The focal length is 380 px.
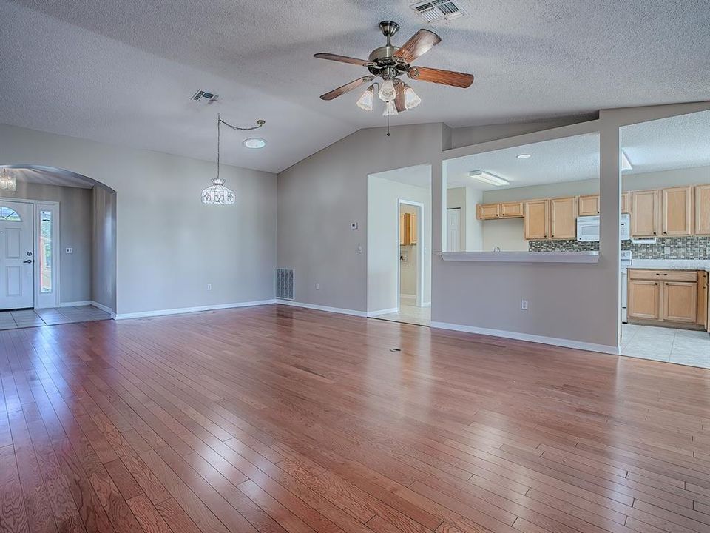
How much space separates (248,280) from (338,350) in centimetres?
421

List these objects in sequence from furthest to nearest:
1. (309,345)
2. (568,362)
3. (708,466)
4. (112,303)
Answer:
(112,303) > (309,345) > (568,362) > (708,466)

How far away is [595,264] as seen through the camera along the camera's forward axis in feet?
13.6

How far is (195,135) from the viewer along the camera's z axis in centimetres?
596

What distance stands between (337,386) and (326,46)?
118 inches

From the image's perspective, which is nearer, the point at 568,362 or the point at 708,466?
the point at 708,466

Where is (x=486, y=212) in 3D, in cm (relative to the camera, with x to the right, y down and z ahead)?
(273, -113, 782)

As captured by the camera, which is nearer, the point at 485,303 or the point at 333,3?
the point at 333,3

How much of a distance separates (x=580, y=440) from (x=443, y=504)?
42.0 inches

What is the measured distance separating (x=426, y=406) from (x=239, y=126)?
497 centimetres

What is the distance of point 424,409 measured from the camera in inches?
101

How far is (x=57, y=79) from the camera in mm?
4125

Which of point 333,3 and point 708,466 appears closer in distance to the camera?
point 708,466

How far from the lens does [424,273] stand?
7.74 m

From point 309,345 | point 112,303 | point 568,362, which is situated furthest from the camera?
point 112,303

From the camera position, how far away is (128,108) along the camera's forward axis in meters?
4.91

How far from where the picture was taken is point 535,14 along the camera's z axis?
102 inches

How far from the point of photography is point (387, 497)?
1.64 m

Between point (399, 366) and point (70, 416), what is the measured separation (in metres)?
2.56

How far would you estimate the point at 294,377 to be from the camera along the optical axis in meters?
3.25

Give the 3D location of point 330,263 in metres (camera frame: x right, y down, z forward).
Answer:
(-0.46, -0.06, 6.98)

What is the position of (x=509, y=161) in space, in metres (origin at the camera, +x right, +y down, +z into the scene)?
(2.25, -1.54, 5.49)

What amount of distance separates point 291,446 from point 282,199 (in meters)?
6.54
